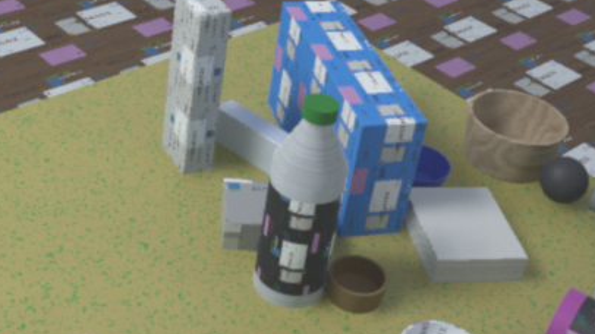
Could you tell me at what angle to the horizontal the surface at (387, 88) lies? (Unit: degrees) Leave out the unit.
0

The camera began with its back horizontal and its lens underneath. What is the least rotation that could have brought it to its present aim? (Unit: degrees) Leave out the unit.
55

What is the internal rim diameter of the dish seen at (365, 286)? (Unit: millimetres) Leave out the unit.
49

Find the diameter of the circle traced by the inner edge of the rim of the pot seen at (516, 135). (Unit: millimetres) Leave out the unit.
101

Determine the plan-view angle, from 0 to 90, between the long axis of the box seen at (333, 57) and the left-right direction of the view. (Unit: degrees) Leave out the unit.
72

